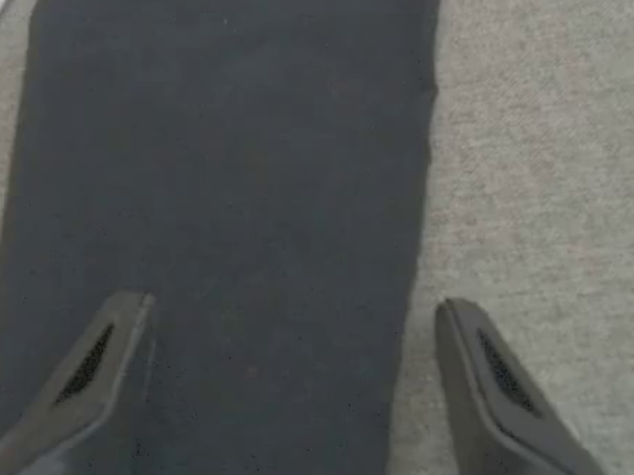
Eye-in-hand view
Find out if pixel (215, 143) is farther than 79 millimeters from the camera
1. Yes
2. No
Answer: 1
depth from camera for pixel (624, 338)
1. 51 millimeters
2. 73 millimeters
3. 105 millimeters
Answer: 3
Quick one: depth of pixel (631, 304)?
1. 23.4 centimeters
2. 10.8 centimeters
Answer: 2
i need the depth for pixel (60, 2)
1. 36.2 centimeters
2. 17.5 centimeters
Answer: 2
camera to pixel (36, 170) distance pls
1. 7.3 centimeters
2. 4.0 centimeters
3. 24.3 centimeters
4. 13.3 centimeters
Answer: 4
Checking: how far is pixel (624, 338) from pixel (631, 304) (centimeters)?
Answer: 0.6 centimeters
